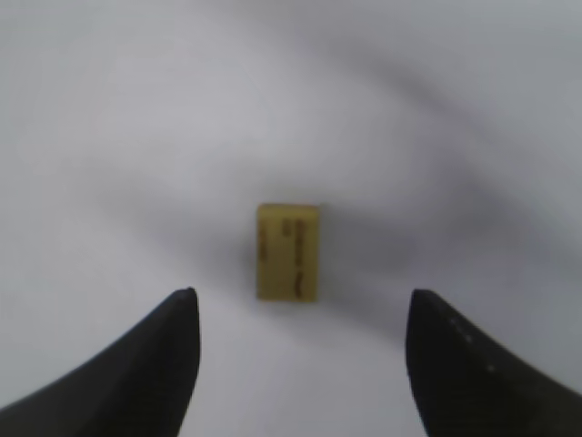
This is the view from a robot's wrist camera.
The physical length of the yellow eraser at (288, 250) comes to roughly 1.3 inches.
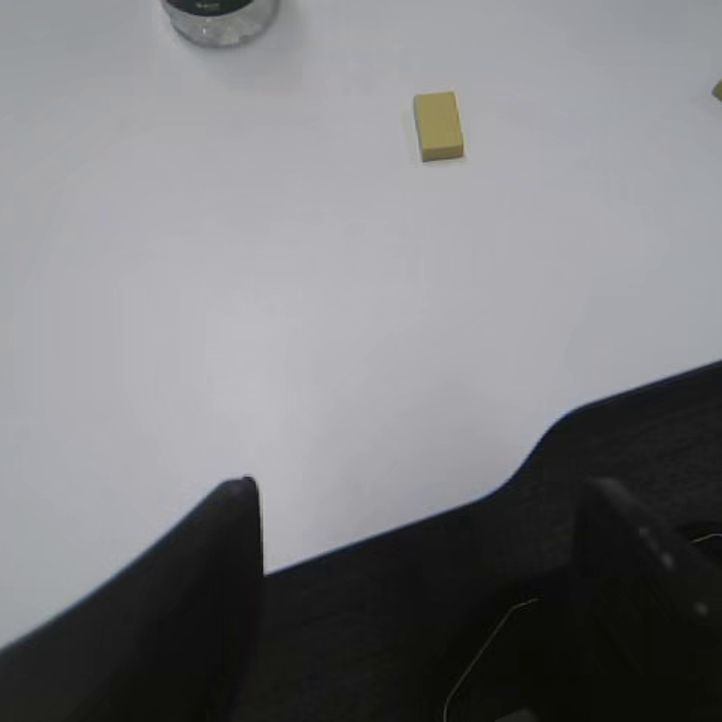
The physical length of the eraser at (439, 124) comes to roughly 1.4 inches.
